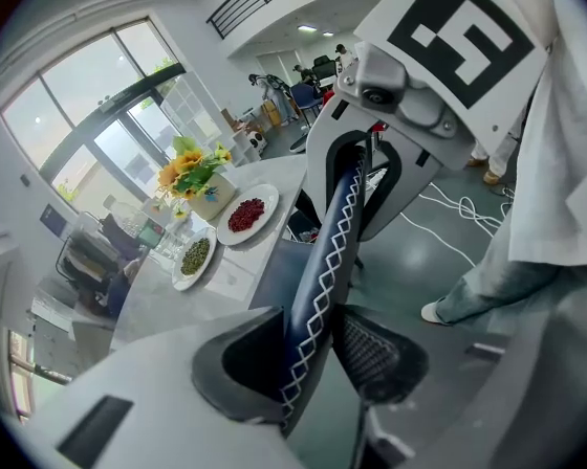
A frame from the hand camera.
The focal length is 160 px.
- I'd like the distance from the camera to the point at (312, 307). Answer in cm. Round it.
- 9 cm
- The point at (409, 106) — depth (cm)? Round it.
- 7 cm
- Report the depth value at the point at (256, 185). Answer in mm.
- 385 mm
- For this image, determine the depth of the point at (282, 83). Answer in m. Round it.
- 2.42 m
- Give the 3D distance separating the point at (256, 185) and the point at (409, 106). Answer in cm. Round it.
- 36 cm
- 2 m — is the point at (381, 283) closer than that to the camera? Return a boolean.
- true
